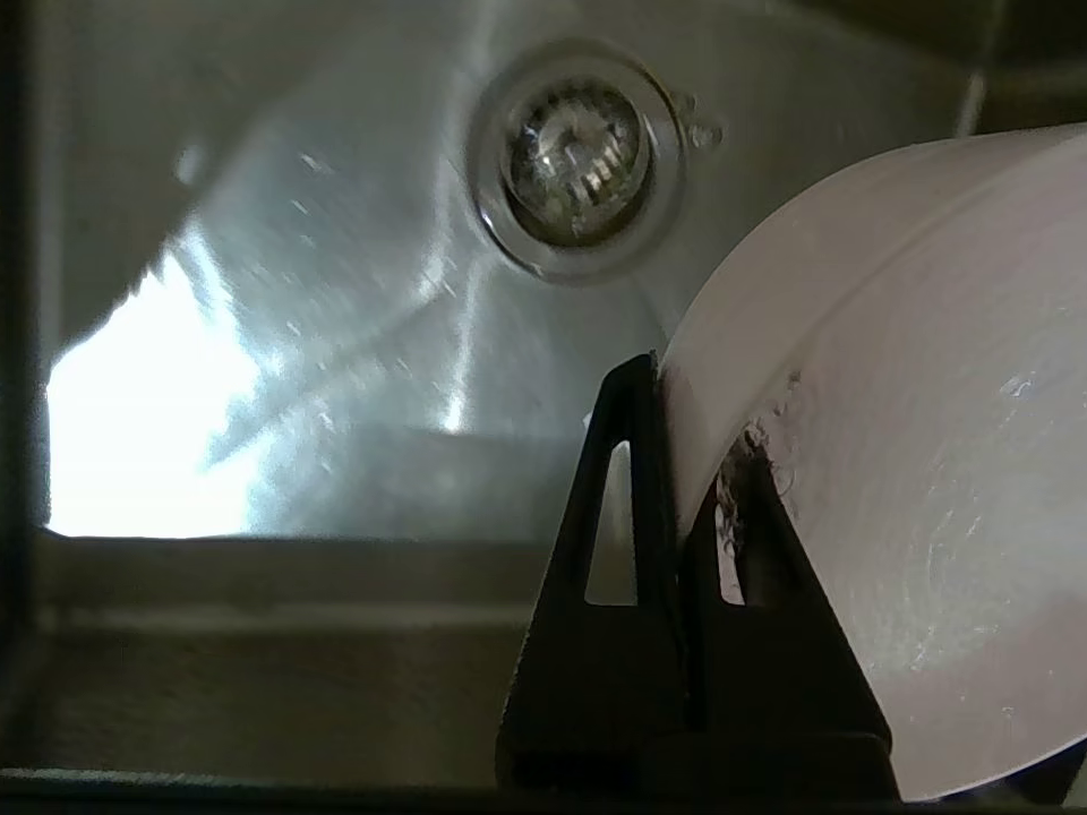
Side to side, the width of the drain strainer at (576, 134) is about 11.2cm.
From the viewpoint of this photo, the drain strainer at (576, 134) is 36.6cm away.
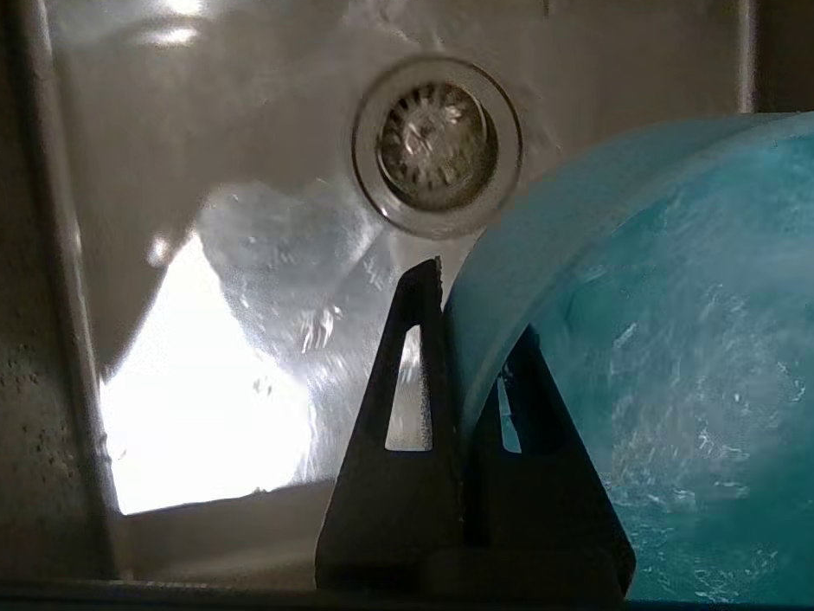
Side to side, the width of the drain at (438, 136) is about 11.2cm.
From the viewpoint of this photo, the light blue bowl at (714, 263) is 15.1cm away.
